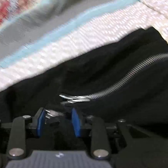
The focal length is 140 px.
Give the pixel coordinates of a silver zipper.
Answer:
(128,76)

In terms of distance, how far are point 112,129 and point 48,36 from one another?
48.9 cm

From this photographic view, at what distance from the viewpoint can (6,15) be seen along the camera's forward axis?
2.858 feet

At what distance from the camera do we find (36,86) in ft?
0.941

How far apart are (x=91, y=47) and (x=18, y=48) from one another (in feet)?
1.399

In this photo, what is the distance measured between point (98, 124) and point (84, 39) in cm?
30.7

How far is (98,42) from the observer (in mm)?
316

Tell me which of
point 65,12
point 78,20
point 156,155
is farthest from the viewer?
point 65,12

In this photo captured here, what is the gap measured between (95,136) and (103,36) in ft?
0.942

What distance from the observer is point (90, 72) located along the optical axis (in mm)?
211

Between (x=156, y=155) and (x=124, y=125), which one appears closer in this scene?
(x=156, y=155)

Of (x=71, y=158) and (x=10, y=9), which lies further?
(x=10, y=9)

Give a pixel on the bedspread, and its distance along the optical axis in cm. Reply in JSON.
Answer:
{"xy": [80, 34], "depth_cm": 39.0}

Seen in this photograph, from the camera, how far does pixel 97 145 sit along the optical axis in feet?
0.214

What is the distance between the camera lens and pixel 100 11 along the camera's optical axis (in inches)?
17.06

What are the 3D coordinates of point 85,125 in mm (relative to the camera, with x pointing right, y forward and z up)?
(2, 93, -27)

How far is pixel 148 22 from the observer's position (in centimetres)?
27.7

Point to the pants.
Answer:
(119, 78)

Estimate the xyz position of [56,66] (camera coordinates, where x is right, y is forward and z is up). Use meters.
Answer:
(-0.056, 0.293, 0.036)

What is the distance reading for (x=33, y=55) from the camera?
46.1 cm
